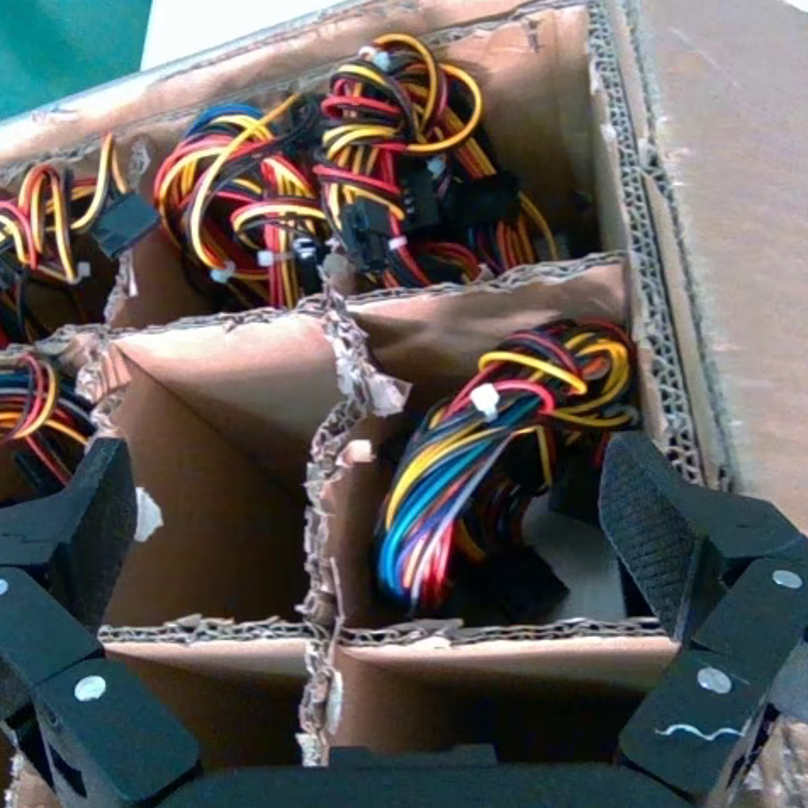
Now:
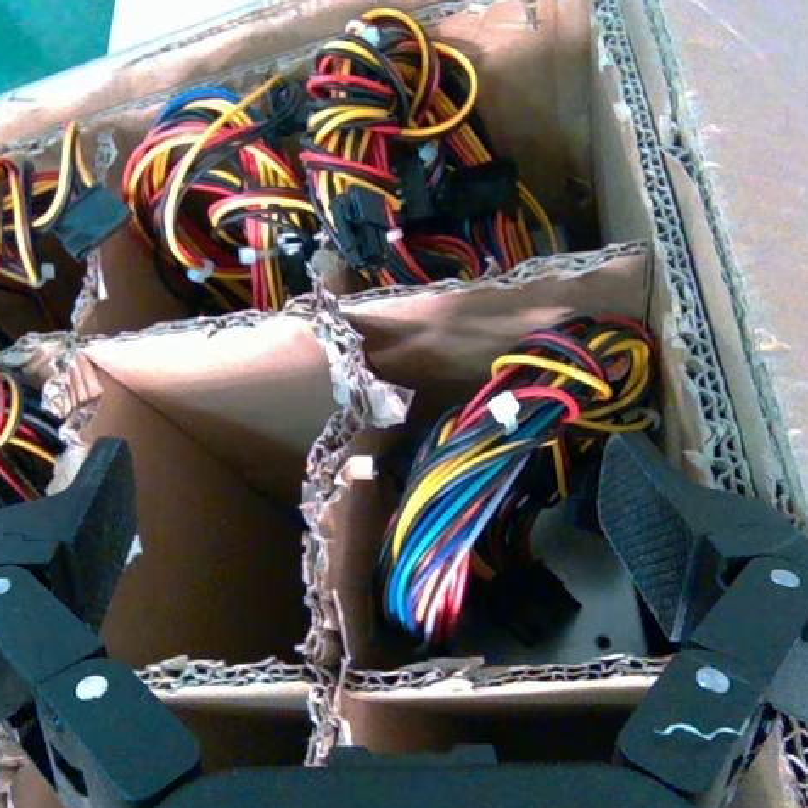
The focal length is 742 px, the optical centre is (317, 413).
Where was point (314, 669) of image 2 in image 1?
[312, 627]
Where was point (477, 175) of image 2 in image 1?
[482, 187]
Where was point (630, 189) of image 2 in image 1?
[614, 203]
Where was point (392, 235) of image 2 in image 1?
[396, 242]
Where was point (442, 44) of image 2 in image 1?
[450, 66]
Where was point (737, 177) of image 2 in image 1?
[704, 196]
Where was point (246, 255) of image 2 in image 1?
[265, 258]
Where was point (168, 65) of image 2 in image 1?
[198, 81]
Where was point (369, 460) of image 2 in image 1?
[367, 444]
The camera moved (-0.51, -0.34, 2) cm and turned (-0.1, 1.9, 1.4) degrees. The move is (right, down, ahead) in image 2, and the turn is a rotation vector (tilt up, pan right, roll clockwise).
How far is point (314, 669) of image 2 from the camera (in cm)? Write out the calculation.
Same point in image 1: (312, 627)
Lens distortion: small
Without the rotation = (312, 627) rotated by (0.1, -1.9, -1.4) degrees = (293, 626)
Disparity in y = 626 − 669 = -43 px
Pixels from centre = 626 − 413 = 213 px
Depth = (focal length × move down − pixels from centre × move ahead) ÷ disparity = (742 × (-0.34) − 213 × 2) ÷ (-43) = (-252.28 − 426) ÷ (-43) = -678.28 ÷ (-43) = 15.8 cm
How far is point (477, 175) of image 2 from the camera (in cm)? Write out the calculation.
Same point in image 1: (482, 187)
Lens distortion: small
Without the rotation = (482, 187) rotated by (0.1, -1.9, -1.4) degrees = (451, 183)
Disparity in x = 451 − 477 = -26 px
Pixels from centre = 451 − 317 = 134 px
Depth = (focal length × move right − pixels from centre × move ahead) ÷ disparity = (742 × (-0.51) − 134 × 2) ÷ (-26) = (-378.42 − 268) ÷ (-26) = -646.42 ÷ (-26) = 24.9 cm
